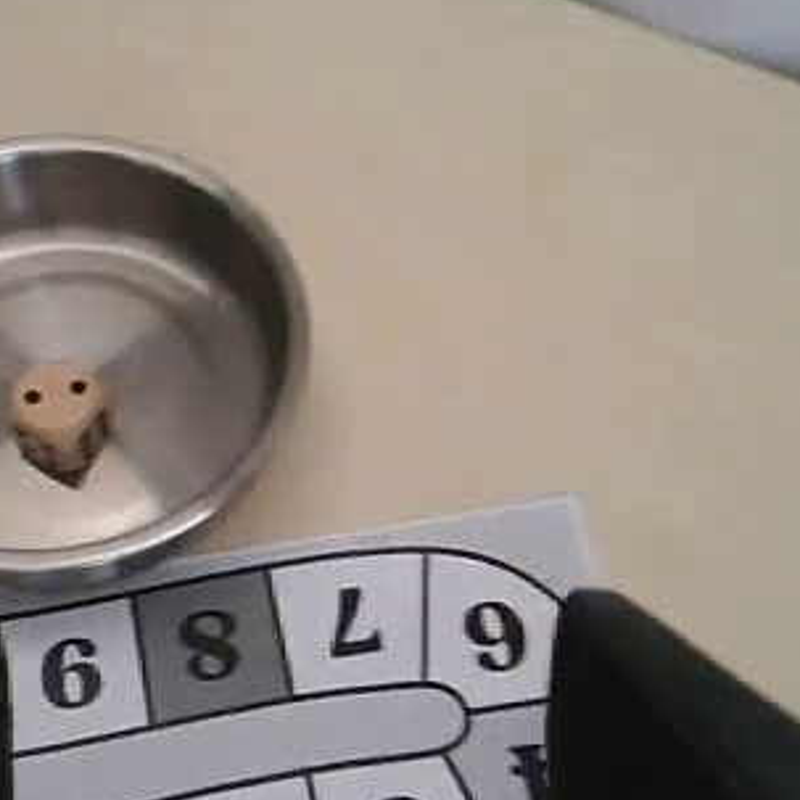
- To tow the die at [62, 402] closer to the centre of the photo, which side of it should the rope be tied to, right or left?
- Right
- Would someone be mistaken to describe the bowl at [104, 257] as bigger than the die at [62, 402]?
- No
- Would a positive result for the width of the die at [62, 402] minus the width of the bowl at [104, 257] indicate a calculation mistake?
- Yes
